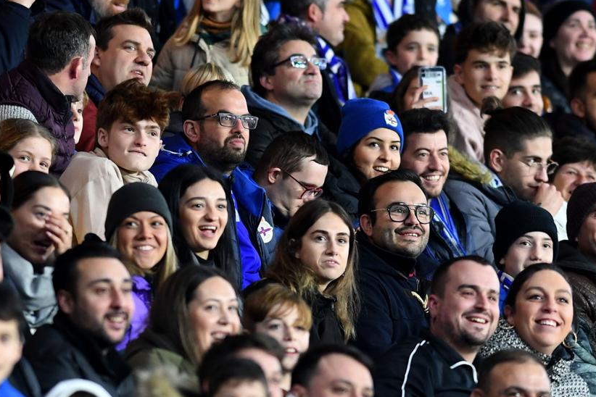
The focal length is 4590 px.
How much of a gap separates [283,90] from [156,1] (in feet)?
8.23

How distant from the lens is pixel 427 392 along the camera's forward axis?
16266 millimetres

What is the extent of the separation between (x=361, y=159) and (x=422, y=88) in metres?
1.82

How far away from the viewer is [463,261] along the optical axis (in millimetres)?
17006

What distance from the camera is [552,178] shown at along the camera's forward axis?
21564 mm

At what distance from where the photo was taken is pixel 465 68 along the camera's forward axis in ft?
75.1

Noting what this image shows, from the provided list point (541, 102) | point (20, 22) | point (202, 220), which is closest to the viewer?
point (202, 220)

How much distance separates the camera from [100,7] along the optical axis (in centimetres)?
2095

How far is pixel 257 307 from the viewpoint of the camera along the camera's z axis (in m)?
15.5

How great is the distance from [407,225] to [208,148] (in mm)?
910

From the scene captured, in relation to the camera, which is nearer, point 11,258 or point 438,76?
point 11,258

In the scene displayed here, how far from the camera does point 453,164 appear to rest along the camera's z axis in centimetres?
2123

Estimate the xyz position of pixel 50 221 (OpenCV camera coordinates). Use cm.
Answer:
(-83, 8, 1543)

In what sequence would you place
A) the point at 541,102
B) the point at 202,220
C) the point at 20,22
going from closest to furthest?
the point at 202,220 → the point at 20,22 → the point at 541,102

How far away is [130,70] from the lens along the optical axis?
19625 mm

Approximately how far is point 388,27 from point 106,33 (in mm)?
4190

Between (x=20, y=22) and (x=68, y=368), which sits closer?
(x=68, y=368)

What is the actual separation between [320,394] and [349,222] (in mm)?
3362

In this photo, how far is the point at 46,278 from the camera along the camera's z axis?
589 inches

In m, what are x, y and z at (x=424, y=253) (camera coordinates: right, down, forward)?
(0.54, 0.23, 19.60)

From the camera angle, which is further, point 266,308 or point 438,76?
point 438,76

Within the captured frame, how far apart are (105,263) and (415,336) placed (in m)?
3.10

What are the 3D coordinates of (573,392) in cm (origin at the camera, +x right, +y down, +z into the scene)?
(100, 70, 1669)
